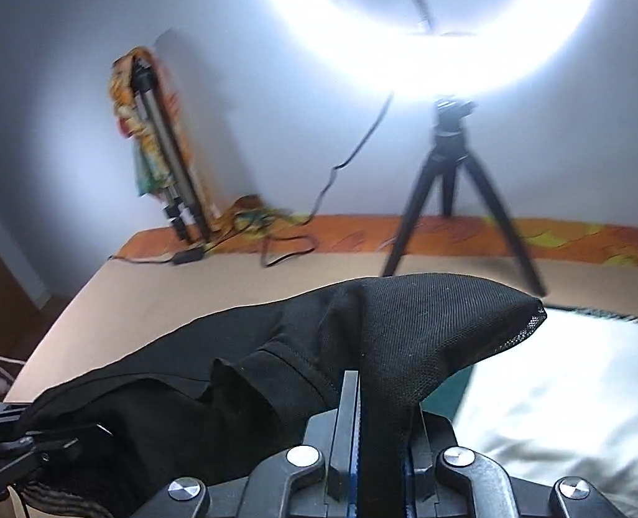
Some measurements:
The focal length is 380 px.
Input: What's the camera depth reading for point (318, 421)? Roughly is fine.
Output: 9 cm
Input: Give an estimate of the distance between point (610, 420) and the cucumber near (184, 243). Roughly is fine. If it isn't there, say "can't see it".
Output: can't see it
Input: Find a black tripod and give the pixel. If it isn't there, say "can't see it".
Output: (451, 147)
